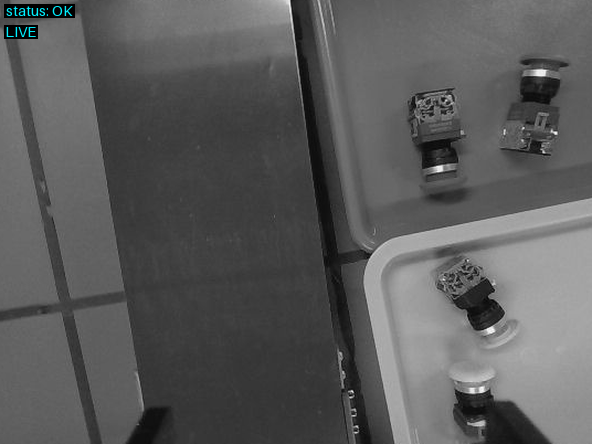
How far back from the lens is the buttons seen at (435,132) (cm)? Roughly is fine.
42

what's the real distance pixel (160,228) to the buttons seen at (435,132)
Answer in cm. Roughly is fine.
23

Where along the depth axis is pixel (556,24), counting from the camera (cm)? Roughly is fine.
44

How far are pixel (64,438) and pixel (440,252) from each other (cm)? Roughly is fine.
38

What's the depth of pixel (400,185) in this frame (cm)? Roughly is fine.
45

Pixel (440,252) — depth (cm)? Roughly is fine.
45

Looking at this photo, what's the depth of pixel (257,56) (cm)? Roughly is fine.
37

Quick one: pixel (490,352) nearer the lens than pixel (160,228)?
no

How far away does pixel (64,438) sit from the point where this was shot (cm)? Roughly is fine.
46

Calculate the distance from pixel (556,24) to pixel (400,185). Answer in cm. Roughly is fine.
19

